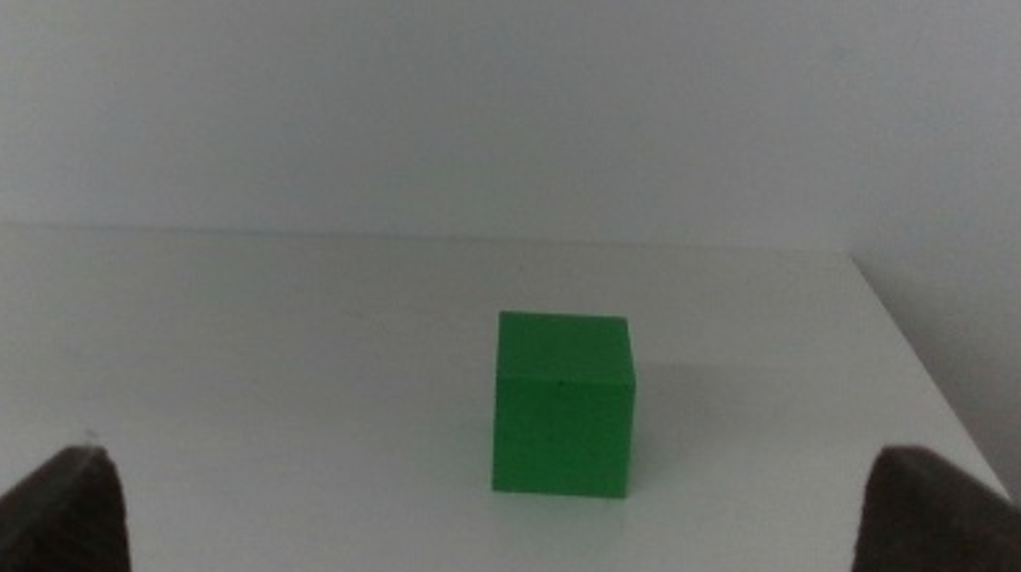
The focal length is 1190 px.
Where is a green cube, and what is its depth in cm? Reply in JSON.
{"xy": [563, 362], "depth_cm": 44.3}
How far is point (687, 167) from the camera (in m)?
0.644
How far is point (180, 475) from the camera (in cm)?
44.5
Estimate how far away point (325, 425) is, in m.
0.481
